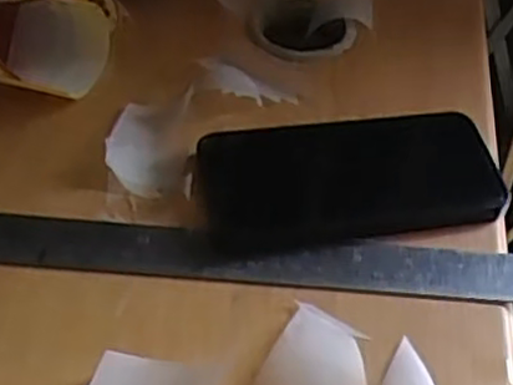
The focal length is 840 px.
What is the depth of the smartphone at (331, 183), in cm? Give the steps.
Edges: (197, 196), (498, 167)
True size parallel to the image plane ≈ 15.9 cm
Size in pixels = √((498 − 197)² + (196 − 167)²) = 302 px
Distance = focal length × true size / size in pixels = 840 × 15.9 / 302 = 44.2 cm
